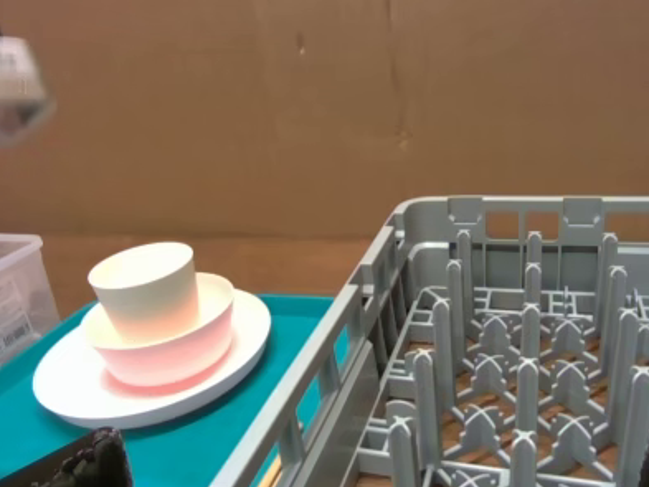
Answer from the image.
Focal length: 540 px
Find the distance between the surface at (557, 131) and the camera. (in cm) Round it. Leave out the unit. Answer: 53
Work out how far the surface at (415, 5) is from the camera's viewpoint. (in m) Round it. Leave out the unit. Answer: 0.53
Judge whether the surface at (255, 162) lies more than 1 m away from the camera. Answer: no
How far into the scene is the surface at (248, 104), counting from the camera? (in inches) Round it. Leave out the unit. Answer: 25
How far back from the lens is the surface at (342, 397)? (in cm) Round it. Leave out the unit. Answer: 29
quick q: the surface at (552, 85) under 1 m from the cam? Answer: yes
